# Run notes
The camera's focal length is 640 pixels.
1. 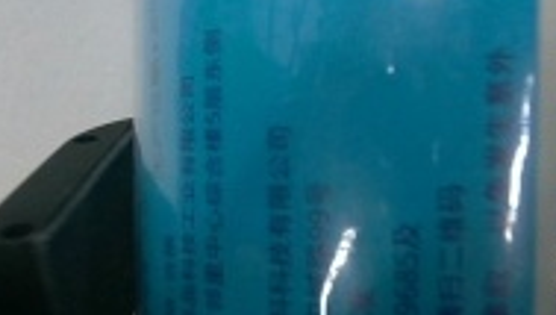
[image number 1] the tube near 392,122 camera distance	5.5 cm
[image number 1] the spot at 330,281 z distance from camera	5.6 cm
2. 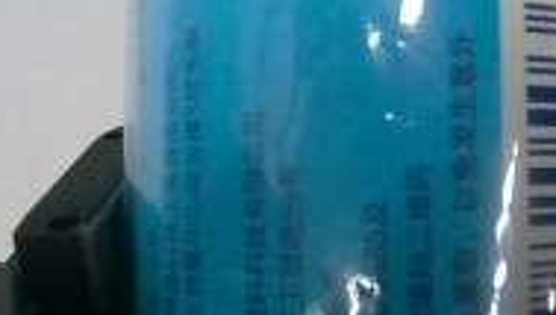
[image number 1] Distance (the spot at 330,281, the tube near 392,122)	1.5 cm
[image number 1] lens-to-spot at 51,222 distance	7.0 cm
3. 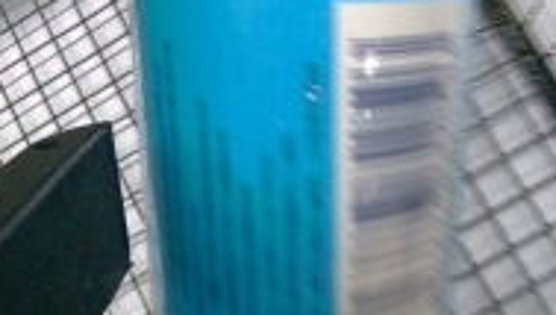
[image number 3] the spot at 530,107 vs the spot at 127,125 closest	The spot at 530,107
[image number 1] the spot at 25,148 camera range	10.6 cm
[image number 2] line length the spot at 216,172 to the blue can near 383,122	1.8 cm
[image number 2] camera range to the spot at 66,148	12.6 cm
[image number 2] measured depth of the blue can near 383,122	6.0 cm
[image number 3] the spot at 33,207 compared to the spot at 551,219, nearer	The spot at 33,207
